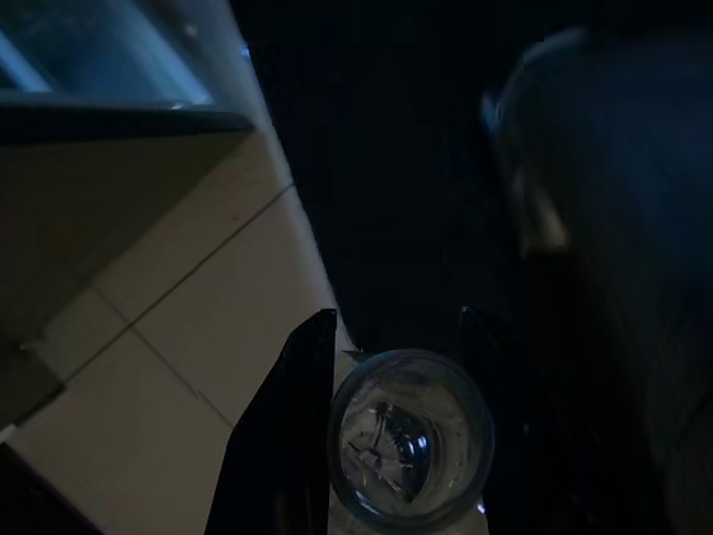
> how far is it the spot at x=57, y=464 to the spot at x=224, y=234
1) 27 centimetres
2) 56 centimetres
2
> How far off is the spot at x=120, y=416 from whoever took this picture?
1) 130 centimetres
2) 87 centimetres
2
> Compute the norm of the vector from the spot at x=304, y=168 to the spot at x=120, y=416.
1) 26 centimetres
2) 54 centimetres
2
